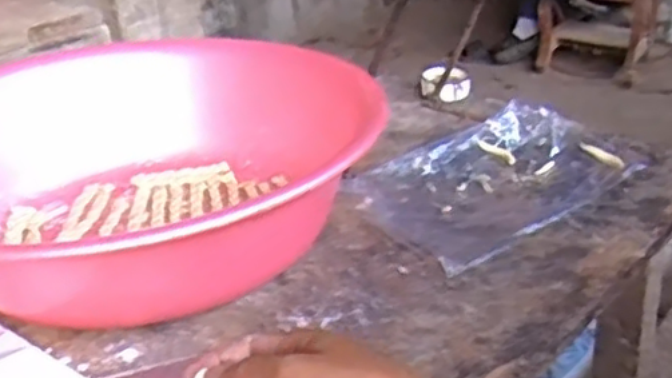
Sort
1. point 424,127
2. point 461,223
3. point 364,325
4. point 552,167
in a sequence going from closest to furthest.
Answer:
point 364,325
point 461,223
point 552,167
point 424,127

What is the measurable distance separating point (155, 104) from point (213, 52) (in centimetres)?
8.3

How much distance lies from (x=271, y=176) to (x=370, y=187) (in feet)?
0.389

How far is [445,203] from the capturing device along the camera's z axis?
2.571 feet

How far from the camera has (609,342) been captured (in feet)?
3.025

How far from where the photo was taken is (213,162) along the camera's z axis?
892 millimetres

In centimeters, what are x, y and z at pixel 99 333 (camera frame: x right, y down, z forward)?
(-17.6, 11.0, 64.6)

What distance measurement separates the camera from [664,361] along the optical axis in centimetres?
152.5

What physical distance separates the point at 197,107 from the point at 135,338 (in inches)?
12.11

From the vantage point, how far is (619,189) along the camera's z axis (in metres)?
0.806

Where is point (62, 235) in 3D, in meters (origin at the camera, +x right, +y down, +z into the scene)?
(-0.242, 0.044, 0.780)

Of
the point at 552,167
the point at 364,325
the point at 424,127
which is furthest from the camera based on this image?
the point at 424,127

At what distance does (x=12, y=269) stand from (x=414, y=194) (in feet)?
1.189

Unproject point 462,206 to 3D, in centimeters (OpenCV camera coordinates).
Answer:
(12.1, 1.6, 77.8)

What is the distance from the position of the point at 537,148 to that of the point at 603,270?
236mm

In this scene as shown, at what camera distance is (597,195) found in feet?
2.612

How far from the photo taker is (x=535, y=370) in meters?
0.577

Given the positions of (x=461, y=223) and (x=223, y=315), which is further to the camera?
(x=461, y=223)

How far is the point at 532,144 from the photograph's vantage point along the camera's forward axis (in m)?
0.885

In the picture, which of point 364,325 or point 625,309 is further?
point 625,309

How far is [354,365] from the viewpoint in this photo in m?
0.382

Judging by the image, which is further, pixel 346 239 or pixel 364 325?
pixel 346 239

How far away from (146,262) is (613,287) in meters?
0.369
